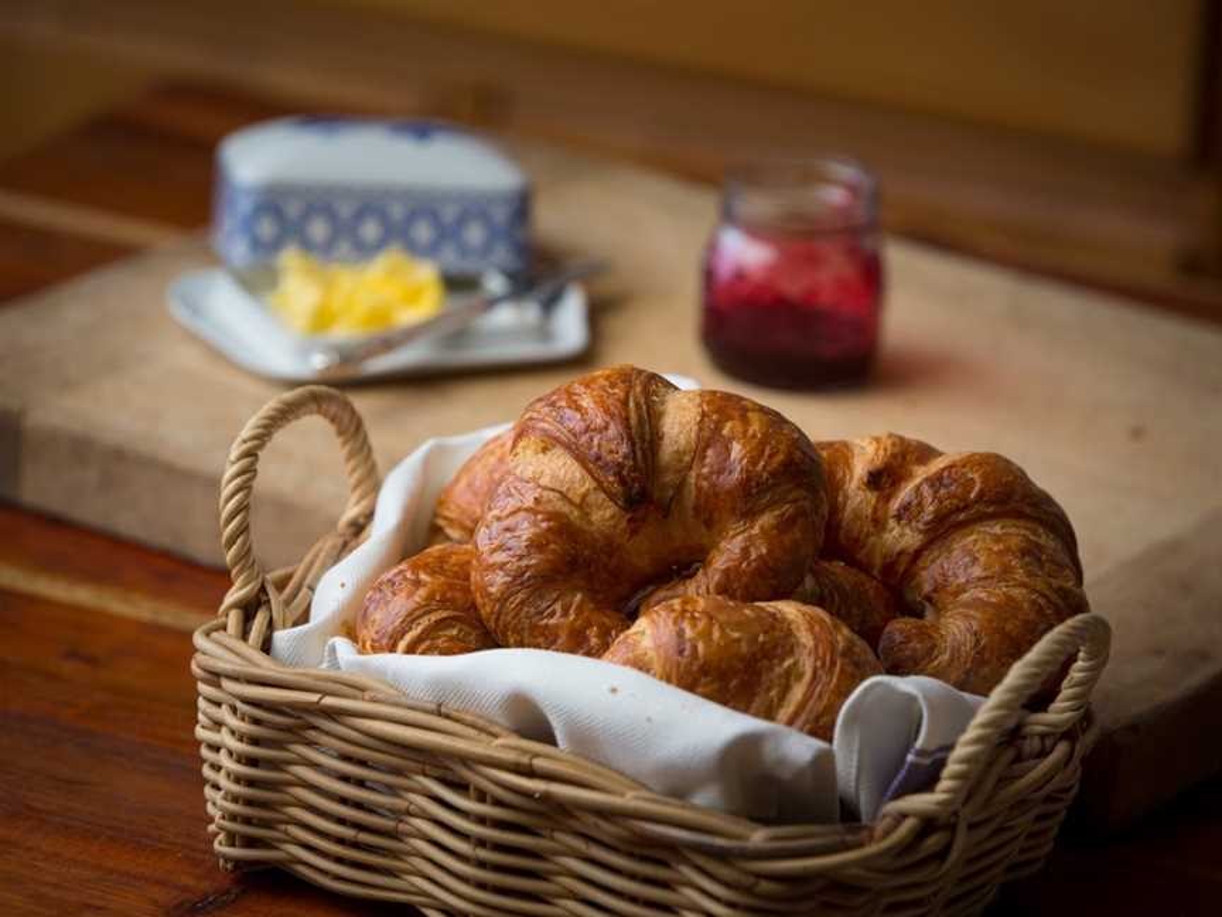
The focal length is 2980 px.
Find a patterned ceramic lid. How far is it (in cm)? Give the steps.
Location: (371, 194)
Edges: (218, 183), (529, 205)
Span in pixels = sqrt((529 - 218)^2 + (205 - 183)^2) = 312 px
True span: about 14.1 cm
Distance from the camera = focal length * true span / span in pixels = 2980 * 14.1 / 312 = 134.7 cm
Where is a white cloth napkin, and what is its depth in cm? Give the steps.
Location: (634, 699)
Edges: (323, 586), (928, 784)
Span in pixels = sqrt((928 - 323)^2 + (784 - 586)^2) = 637 px
True span: about 19.4 cm
Distance from the camera = focal length * true span / span in pixels = 2980 * 19.4 / 637 = 90.8 cm
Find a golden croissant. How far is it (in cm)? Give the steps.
Location: (641, 508)
Edges: (477, 556), (816, 457)
Span in pixels = sqrt((816 - 477)^2 + (556 - 457)^2) = 353 px
True span: about 11.2 cm
Distance from the camera = focal length * true span / span in pixels = 2980 * 11.2 / 353 = 94.5 cm
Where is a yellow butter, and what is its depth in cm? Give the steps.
Location: (355, 292)
Edges: (269, 297), (444, 290)
Span in pixels = sqrt((444 - 269)^2 + (297 - 290)^2) = 175 px
True span: about 7.5 cm
Distance from the camera = focal length * true span / span in pixels = 2980 * 7.5 / 175 = 127.7 cm
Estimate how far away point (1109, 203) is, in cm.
161.9
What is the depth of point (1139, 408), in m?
1.275
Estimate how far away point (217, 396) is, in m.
1.236
